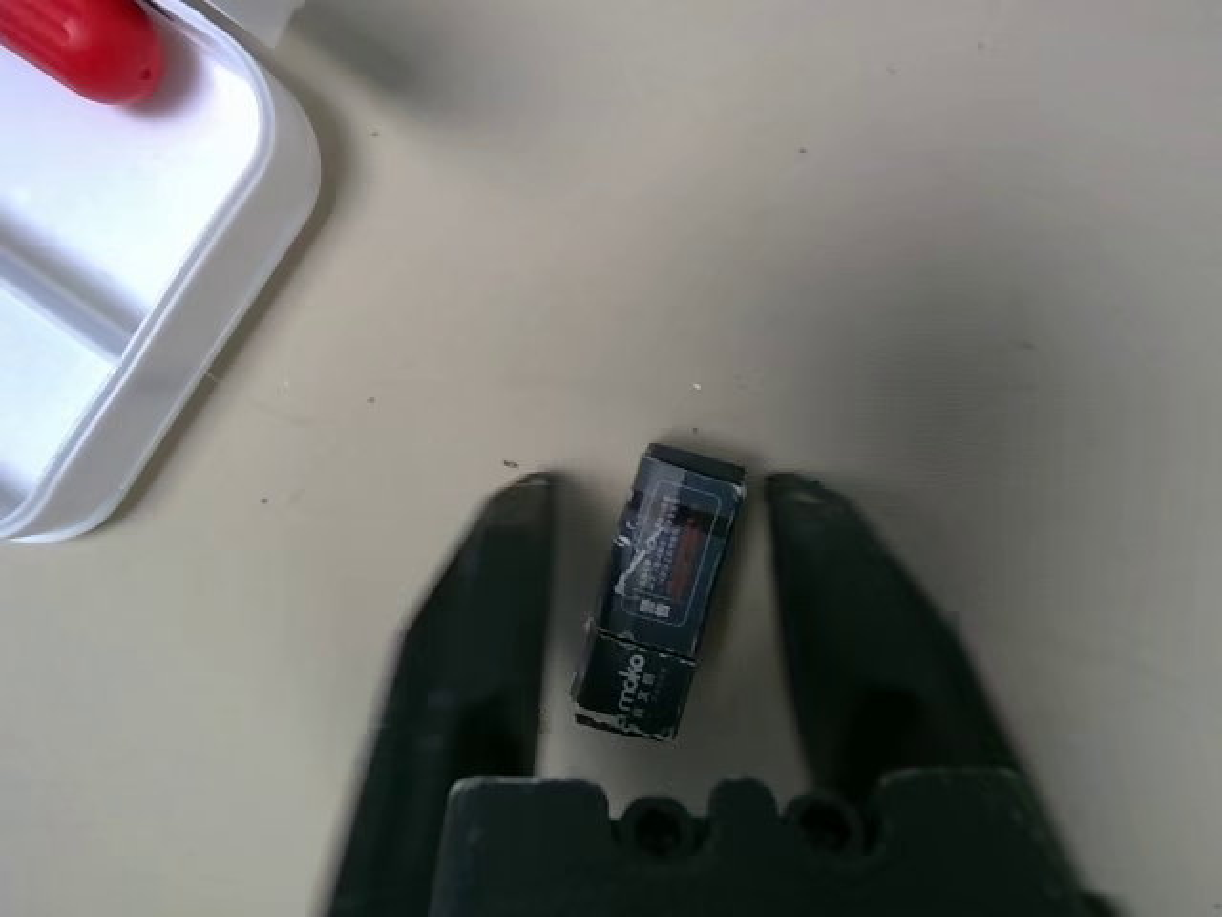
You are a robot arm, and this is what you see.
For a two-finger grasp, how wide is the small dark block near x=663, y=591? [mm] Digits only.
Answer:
15
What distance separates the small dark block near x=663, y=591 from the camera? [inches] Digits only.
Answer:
4.3
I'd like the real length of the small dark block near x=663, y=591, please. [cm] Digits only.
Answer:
4.2
